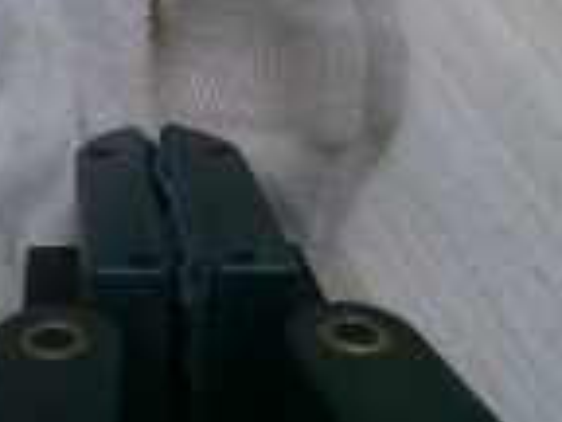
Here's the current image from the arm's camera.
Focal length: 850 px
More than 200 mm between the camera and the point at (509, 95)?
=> No.
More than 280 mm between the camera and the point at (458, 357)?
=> No.
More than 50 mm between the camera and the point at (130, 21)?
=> Yes.
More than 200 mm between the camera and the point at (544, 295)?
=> No.
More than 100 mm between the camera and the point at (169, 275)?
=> No.
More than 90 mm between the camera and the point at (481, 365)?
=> Yes.
